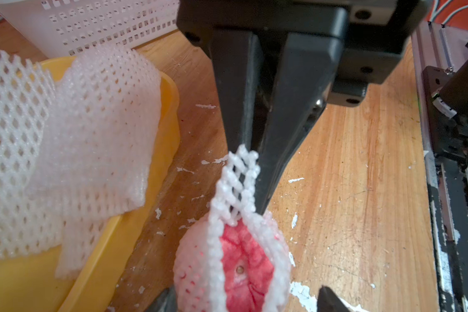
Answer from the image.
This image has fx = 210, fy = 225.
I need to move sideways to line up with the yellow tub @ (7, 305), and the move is 0.202 m to the left.
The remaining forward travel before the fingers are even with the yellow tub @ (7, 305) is 0.051 m.
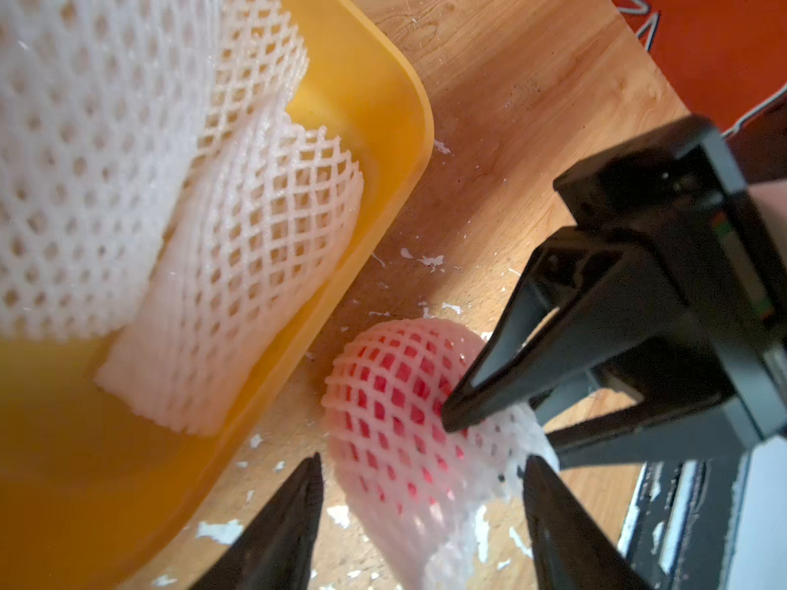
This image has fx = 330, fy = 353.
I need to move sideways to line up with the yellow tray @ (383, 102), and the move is 0.023 m to the left.
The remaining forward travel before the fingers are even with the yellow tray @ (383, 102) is 0.153 m.
